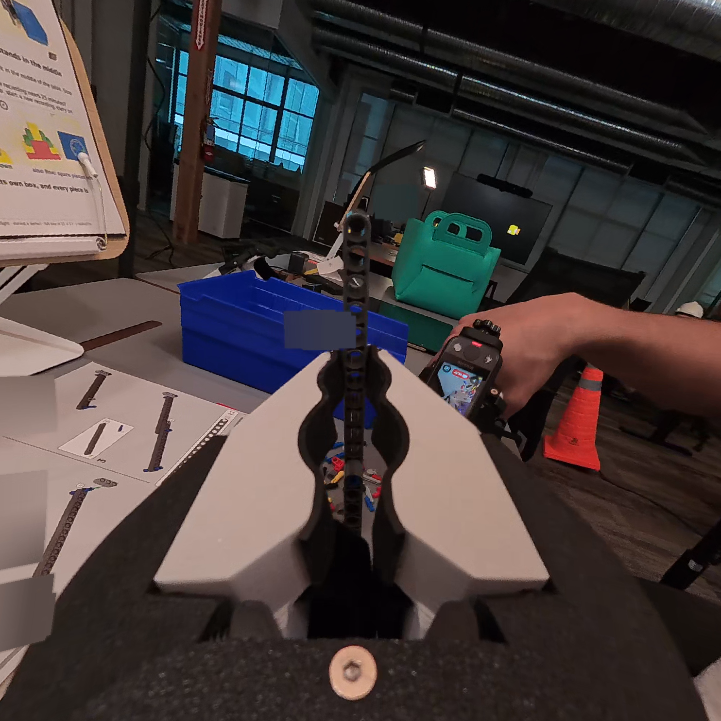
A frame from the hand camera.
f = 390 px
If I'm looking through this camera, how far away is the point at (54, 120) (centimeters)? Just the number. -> 40
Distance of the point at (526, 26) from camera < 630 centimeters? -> yes
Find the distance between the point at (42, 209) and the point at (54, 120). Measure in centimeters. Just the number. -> 9
